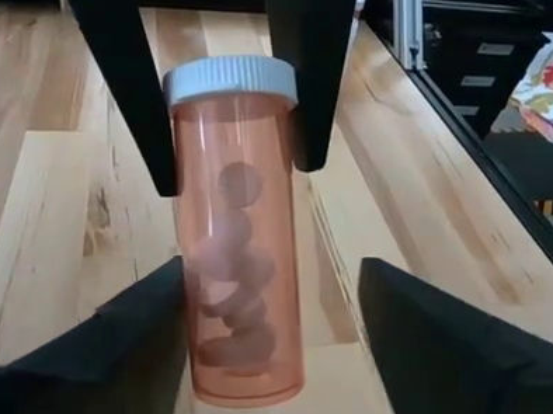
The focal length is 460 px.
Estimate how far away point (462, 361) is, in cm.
6.5
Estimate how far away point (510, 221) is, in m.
0.292
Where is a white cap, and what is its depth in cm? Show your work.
Pixel: (219, 75)
Opposite edges: (164, 81), (293, 79)
Span in pixels = √((293 − 164)² + (81 − 79)²) = 129 px
Real span ≈ 2.7 cm
Distance from the camera = focal length × real span ÷ span in pixels = 460 × 2.7 ÷ 129 = 9.6 cm
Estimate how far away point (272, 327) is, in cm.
9.0
